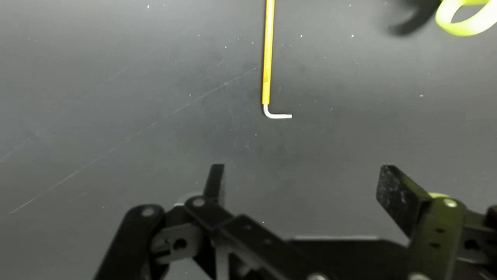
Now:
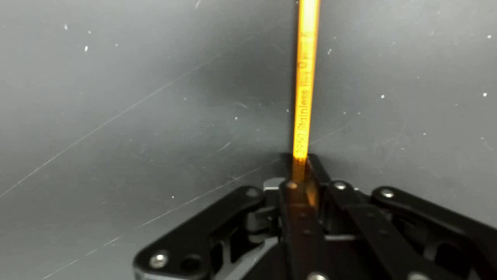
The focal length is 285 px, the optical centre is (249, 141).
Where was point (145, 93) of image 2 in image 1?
[177, 32]
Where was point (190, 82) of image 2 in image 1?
[201, 26]
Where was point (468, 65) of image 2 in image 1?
[343, 19]
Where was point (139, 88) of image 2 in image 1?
[174, 29]
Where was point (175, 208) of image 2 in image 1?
[191, 102]
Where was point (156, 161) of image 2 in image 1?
[181, 73]
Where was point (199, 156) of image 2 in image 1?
[205, 69]
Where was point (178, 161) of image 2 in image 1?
[193, 72]
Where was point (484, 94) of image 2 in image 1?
[353, 35]
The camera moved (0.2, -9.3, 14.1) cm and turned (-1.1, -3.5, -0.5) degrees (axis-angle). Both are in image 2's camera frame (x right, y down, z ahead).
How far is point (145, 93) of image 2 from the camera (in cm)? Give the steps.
Match in image 1: (177, 32)
Lens distortion: small
Without the rotation = (177, 32) rotated by (1.1, 3.5, 0.5) degrees = (196, 27)
Disparity in y = 27 − 93 = -66 px
Pixels from centre = 27 − 141 = -114 px
Depth = (focal length × move down − pixels from centre × move ahead) / disparity = (285 × (-9.3) − (-114) × 14.1) / (-66) = (-2650.5 − (-1607.4)) / (-66) = -1043.1 / (-66) = 15.8 cm
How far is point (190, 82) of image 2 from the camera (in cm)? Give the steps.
Match in image 1: (201, 26)
Lens distortion: small
Without the rotation = (201, 26) rotated by (1.1, 3.5, 0.5) degrees = (219, 20)
Disparity in y = 20 − 82 = -62 px
Pixels from centre = 20 − 141 = -121 px
Depth = (focal length × move down − pixels from centre × move ahead) / disparity = (285 × (-9.3) − (-121) × 14.1) / (-62) = (-2650.5 − (-1706.1)) / (-62) = -944.4 / (-62) = 15.2 cm
